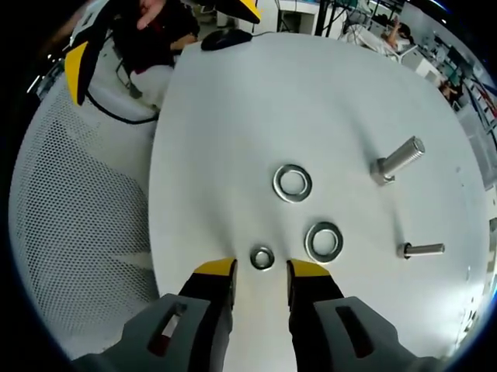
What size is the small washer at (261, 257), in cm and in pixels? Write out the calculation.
Real size ≈ 1.9 cm
Endpoints: (253, 266), (270, 249)
Apparent size = √((270 − 253)² + (266 − 249)²) = 24 px
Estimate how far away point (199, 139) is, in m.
0.16
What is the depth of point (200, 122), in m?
0.17
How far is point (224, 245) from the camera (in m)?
0.12
